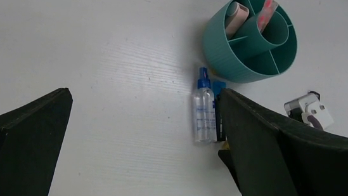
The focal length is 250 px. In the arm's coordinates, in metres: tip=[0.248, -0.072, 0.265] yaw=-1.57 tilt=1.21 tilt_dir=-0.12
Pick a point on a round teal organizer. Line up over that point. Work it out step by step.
Round teal organizer: pixel (219, 46)
Going straight down, the gripper lands at: (101, 124)
Offset right in the image ≈ 0.173 m
Offset up in the image ≈ 0.119 m
Image right, in the arm's axes = (cos(yaw), sin(yaw)) = (cos(-1.57), sin(-1.57)) = (0.001, -1.000)
Image up, in the arm's axes = (-sin(yaw), cos(yaw)) = (1.000, 0.001)
Move = offset right × image right + offset up × image up = 0.173 × (0.001, -1.000) + 0.119 × (1.000, 0.001) = (0.119, -0.173) m
Target = tip + move = (0.248, -0.072) + (0.119, -0.173) = (0.367, -0.245) m
Distance to move = √(0.119² + (-0.173)²) = 0.210 m
Lined up before moving (within 0.02 m)? 0.210 ≥ 0.02, so no
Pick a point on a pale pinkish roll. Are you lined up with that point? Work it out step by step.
Pale pinkish roll: pixel (234, 17)
Going straight down, the gripper lands at: (101, 124)
Offset right in the image ≈ 0.194 m
Offset up in the image ≈ 0.165 m
Image right, in the arm's axes = (cos(yaw), sin(yaw)) = (cos(-1.57), sin(-1.57)) = (0.001, -1.000)
Image up, in the arm's axes = (-sin(yaw), cos(yaw)) = (1.000, 0.001)
Move = offset right × image right + offset up × image up = 0.194 × (0.001, -1.000) + 0.165 × (1.000, 0.001) = (0.165, -0.194) m
Target = tip + move = (0.248, -0.072) + (0.165, -0.194) = (0.413, -0.266) m
Distance to move = √(0.165² + (-0.194)²) = 0.255 m
Lined up (within 0.02 m)? 0.255 ≥ 0.02, so no
